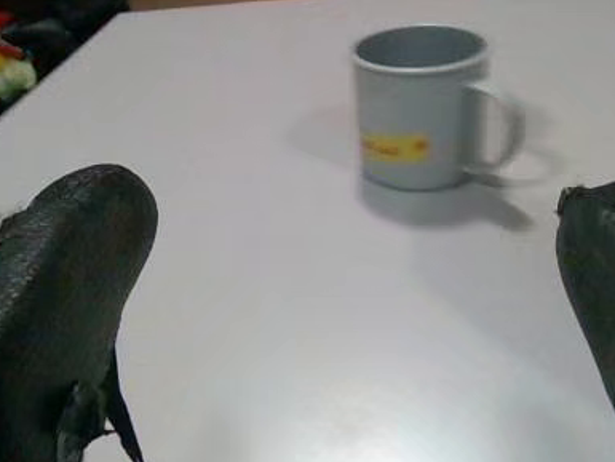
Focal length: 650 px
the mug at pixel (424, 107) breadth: 8.1 centimeters
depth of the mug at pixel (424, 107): 34.8 centimeters
